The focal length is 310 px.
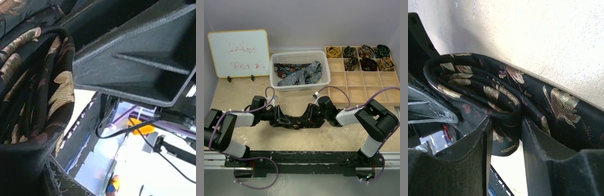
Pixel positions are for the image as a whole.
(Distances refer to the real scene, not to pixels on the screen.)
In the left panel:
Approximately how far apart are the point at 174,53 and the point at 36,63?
0.08 metres

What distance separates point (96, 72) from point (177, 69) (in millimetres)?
47

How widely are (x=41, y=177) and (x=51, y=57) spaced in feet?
0.22

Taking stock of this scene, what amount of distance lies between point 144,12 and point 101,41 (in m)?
0.03

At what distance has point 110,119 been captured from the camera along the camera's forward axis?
1.835 ft

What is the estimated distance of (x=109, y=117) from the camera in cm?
53.2

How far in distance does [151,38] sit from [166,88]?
0.04m

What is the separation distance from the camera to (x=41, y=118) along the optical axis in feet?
0.39

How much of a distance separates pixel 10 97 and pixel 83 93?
240mm

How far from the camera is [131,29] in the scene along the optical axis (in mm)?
167

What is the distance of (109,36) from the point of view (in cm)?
16.6

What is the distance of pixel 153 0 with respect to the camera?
0.696 ft

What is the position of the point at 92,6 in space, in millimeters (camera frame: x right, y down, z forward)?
(-4, -54, 188)

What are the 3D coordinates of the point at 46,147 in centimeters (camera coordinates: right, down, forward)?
(-1.8, 1.7, 10.7)

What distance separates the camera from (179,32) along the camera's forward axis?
0.19 meters

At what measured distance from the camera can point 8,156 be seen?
0.323ft

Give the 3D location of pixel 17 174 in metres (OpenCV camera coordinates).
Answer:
(-0.028, 0.027, 0.105)

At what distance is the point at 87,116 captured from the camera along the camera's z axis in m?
0.42
